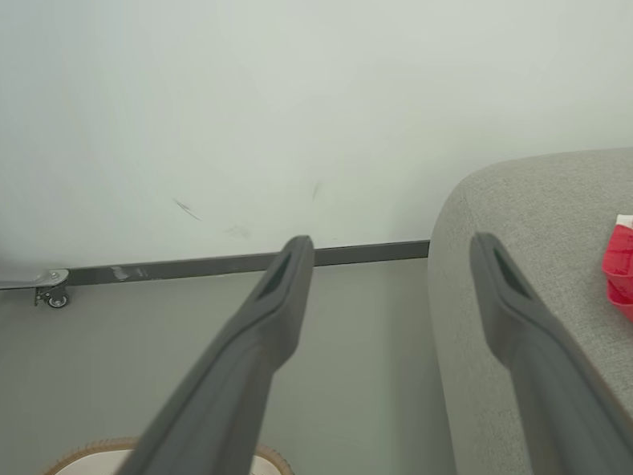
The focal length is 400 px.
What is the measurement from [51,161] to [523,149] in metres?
0.84

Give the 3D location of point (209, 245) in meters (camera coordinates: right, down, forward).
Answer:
(-0.216, 0.015, 0.854)

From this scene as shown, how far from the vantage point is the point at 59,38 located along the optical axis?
2.060ft

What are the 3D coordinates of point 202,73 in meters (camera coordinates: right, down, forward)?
(-0.175, -0.256, 0.640)

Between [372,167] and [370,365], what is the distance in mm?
343

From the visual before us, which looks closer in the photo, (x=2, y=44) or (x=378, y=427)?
(x=378, y=427)

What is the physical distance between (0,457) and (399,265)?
2.377 feet

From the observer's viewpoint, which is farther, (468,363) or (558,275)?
(468,363)

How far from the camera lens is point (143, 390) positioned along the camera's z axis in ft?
2.26

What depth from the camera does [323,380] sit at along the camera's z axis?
63.8 centimetres

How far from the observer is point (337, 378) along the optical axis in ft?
2.09

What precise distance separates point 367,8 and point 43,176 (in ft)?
2.12

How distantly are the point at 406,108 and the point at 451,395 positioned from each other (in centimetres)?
45.3

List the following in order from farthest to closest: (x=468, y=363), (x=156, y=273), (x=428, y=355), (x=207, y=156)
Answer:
(x=156, y=273) > (x=207, y=156) > (x=428, y=355) > (x=468, y=363)

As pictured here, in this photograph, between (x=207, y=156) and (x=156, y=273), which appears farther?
(x=156, y=273)

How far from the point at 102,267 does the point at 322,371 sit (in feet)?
1.80

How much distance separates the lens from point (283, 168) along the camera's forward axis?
72.9cm

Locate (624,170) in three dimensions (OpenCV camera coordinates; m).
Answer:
(0.305, -0.067, 0.354)

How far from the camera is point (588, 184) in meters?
0.35

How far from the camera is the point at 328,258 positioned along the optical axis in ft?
2.77

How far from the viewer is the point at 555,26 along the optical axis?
53.3cm

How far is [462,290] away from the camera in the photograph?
355mm

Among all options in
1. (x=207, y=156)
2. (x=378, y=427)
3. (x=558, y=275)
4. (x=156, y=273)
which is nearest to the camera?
(x=558, y=275)
